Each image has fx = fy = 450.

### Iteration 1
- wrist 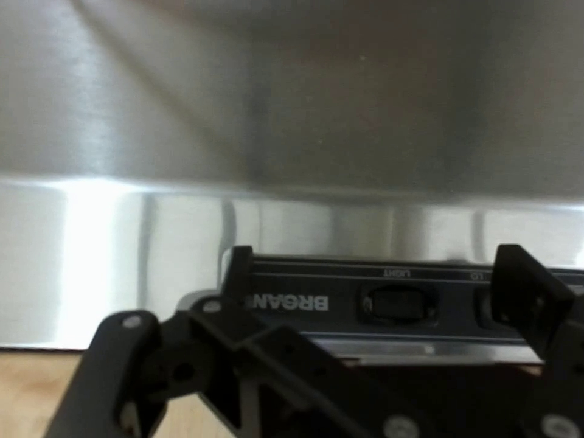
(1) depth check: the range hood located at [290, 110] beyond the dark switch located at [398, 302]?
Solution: No.
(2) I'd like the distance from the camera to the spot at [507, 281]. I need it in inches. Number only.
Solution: 5.9
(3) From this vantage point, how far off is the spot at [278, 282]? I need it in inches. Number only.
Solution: 6.8
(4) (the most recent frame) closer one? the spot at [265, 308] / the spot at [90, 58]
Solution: spot at [90, 58]

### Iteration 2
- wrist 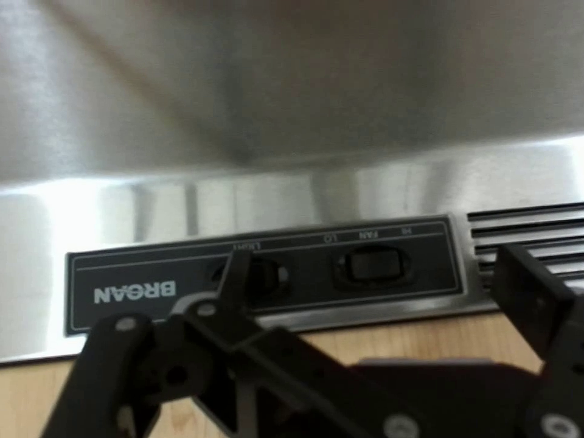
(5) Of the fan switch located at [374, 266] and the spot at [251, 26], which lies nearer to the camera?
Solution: spot at [251, 26]
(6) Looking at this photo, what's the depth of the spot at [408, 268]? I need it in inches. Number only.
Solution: 6.6
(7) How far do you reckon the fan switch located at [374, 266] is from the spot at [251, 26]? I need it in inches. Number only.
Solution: 3.6
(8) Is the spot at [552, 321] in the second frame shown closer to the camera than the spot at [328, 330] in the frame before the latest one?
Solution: Yes.
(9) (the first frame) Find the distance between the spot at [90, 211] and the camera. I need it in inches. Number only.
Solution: 6.8
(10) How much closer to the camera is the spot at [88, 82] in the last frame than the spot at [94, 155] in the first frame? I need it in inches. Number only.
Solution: 1.0
